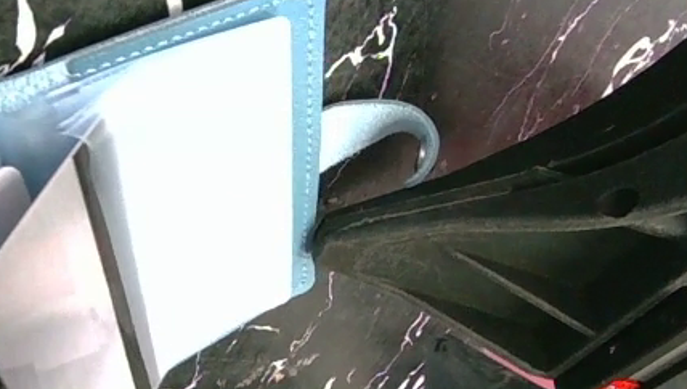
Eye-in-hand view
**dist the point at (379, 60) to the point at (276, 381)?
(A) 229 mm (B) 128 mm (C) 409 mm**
B

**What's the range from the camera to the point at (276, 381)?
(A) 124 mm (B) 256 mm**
B

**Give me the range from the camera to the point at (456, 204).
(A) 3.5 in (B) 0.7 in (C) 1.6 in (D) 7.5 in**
D

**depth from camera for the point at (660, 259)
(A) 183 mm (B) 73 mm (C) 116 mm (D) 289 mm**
A

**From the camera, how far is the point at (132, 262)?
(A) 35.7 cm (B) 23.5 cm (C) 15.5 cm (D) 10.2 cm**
C

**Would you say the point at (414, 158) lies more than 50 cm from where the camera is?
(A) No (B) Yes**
A

